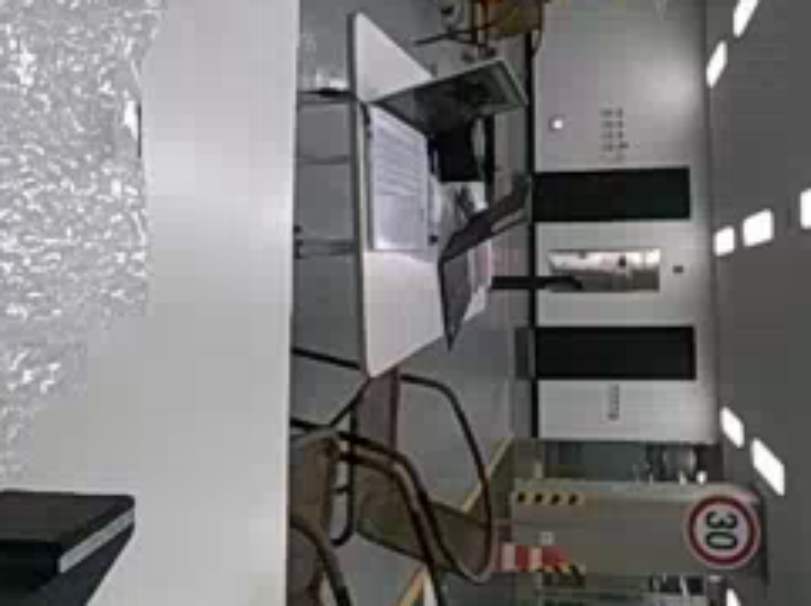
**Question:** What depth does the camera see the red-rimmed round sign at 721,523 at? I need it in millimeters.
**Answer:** ~4446 millimeters

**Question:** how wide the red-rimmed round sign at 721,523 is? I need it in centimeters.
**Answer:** ~43.3 centimeters

